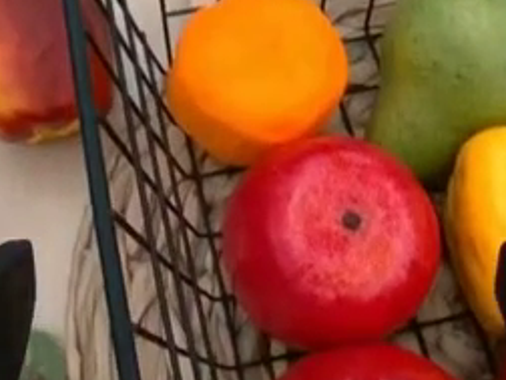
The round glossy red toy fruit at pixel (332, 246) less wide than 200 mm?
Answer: Yes.
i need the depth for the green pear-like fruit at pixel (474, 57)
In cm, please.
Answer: 25.0
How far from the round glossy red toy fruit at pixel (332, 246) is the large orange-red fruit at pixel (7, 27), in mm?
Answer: 159
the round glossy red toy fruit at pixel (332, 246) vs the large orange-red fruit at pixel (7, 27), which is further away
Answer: large orange-red fruit
